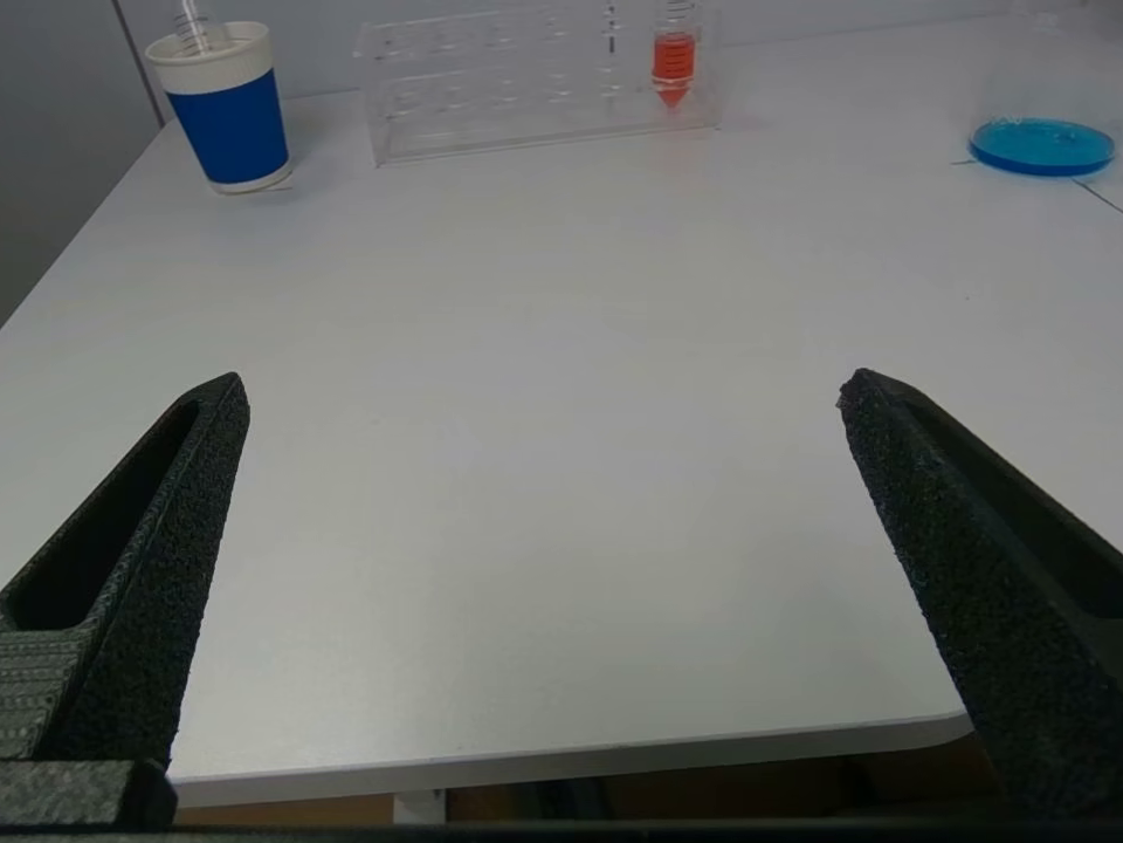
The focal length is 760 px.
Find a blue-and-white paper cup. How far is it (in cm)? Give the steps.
Location: (215, 83)
Edge pixels: (209, 52), (237, 192)
Size in the image = √((237 − 209)² + (192 − 52)²) = 143 px
True size ≈ 9.0 cm
Distance = focal length × true size ÷ size in the image = 760 × 9.0 ÷ 143 = 47.8 cm
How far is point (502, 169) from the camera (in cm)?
50.0
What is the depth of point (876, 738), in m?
0.206
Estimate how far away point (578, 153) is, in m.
0.507
